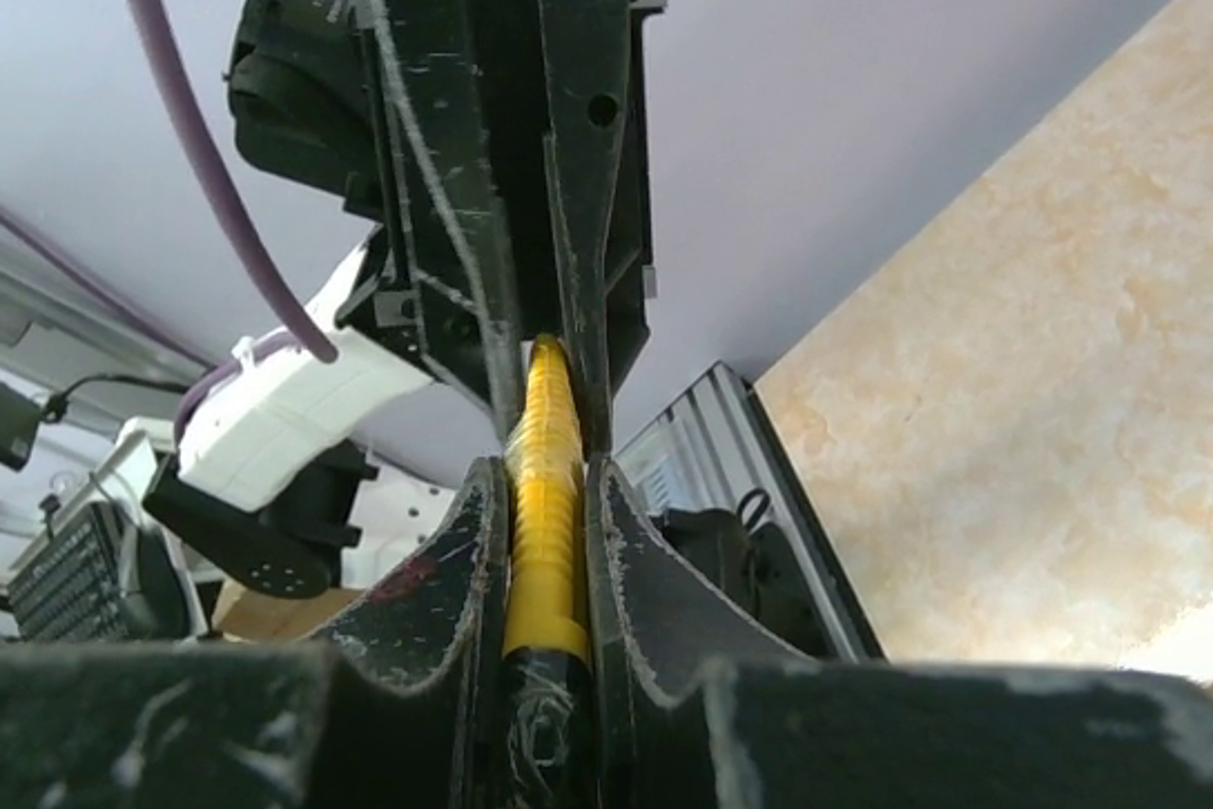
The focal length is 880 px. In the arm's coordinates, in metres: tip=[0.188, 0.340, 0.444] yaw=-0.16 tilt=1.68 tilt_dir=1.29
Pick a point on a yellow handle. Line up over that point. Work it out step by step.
Yellow handle: at (545, 462)
Where the gripper would land: below the image
Gap right in the image: about 0.008 m
Gap up in the image: about -0.009 m (measured in the arm's xy plane; from this camera angle, the point appears above the landing spot)
Image right, in the arm's axes = (cos(yaw), sin(yaw)) = (cos(-0.16), sin(-0.16)) = (0.987, -0.159)
Image up, in the arm's axes = (-sin(yaw), cos(yaw)) = (0.159, 0.987)
Move = gap right * image right + gap up * image up = 0.008 * (0.987, -0.159) + (-0.009) * (0.159, 0.987) = (0.006, -0.010) m
Target = tip + move = (0.188, 0.340) + (0.006, -0.010) = (0.194, 0.330) m
Distance to move = sqrt(0.006^2 + (-0.010)^2) = 0.012 m
Lined up already (within 0.02 m)? 0.012 < 0.02, so yes
